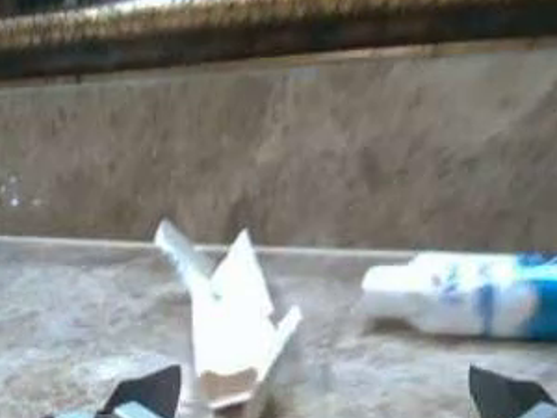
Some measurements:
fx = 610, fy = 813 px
The z-distance from the camera to the white-and-blue tube at <485, 292> is 368 millimeters.
Measured from the camera, the closer of pixel <535, 149> and the crumpled white packet at <231, 318> is the crumpled white packet at <231, 318>.
Checking pixel <145, 340> against pixel <348, 218>, the farther from the camera turns out to be pixel <348, 218>.
The front-to-back separation from pixel <93, 322> back to pixel <110, 153> is 133 millimeters.
Of pixel <409, 396> and pixel <344, 166>, the more distant from the viewpoint is pixel <344, 166>.
The real-world distance between the crumpled white packet at <231, 318> and the white-and-blue tube at <485, 292> is approximately 156 millimeters.
